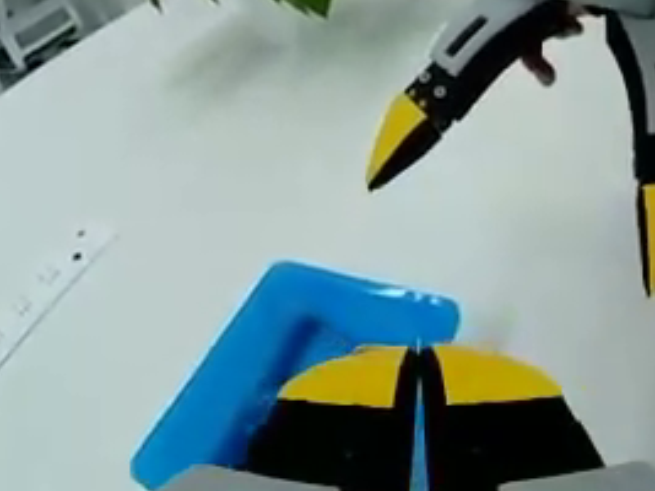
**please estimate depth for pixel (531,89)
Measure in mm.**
504 mm

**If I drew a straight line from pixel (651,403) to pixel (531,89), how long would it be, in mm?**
370 mm

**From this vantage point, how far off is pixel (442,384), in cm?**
9.8 cm

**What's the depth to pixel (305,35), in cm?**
73.3 cm

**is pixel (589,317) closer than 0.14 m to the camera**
no

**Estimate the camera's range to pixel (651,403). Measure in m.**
0.249 m

